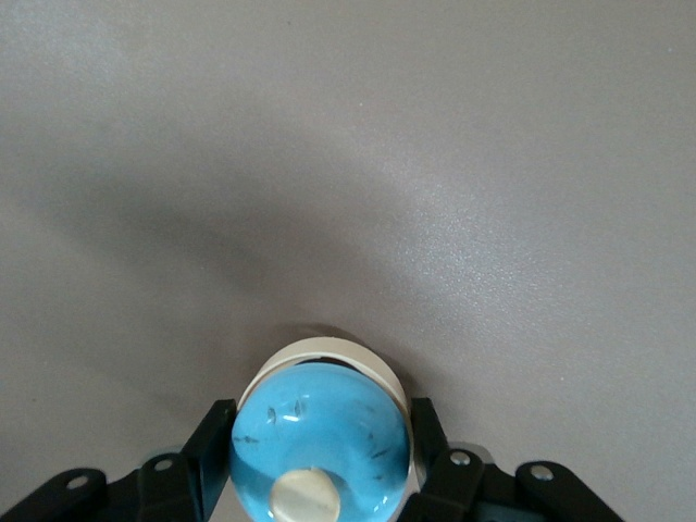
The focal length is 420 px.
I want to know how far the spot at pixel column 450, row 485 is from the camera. Around 0.100 meters.
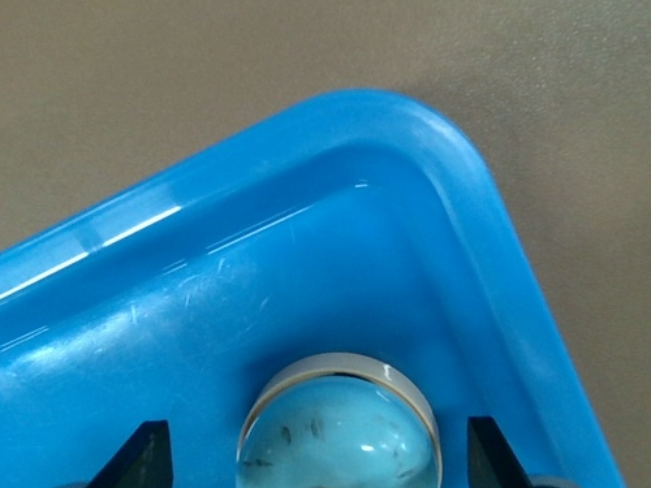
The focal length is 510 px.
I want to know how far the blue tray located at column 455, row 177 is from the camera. Around 0.122 meters.
